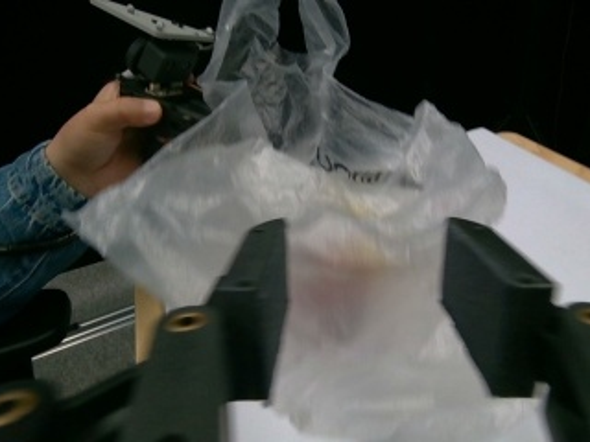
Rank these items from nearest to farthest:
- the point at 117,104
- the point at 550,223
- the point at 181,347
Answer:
the point at 181,347
the point at 117,104
the point at 550,223

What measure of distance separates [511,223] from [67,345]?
4.446ft

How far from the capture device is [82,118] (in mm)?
337

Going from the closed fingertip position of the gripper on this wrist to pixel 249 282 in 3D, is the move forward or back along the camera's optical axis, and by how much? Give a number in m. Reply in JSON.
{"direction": "back", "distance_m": 0.034}

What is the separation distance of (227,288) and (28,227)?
37.2 cm

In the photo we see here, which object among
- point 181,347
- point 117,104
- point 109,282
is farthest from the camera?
point 109,282

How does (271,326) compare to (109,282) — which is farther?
(109,282)

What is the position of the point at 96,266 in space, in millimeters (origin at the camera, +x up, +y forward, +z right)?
(-175, 1626, -763)

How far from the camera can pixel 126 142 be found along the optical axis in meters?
0.361

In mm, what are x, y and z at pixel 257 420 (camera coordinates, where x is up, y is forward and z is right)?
(-151, 305, -28)

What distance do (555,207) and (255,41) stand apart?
37.4 centimetres

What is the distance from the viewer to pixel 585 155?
1.385 metres

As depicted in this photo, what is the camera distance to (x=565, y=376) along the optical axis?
5.9 cm

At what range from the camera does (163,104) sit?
33.2 cm

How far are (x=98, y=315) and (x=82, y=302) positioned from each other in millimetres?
111

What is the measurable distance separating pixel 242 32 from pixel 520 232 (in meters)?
0.339

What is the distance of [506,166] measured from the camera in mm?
508

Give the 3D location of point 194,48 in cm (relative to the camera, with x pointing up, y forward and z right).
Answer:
(14.3, 33.8, -8.2)

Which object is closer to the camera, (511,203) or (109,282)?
(511,203)

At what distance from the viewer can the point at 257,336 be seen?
0.251ft

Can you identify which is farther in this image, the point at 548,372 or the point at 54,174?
the point at 54,174

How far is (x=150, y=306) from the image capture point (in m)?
0.443

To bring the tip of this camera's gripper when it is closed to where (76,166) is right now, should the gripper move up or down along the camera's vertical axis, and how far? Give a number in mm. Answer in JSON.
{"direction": "up", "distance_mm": 53}

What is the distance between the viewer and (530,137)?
4.611 ft

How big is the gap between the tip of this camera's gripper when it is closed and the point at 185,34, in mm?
282

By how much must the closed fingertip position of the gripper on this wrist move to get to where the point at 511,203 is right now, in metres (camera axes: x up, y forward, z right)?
(0.027, 0.337, 0.235)

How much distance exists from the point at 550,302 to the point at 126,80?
0.353 meters
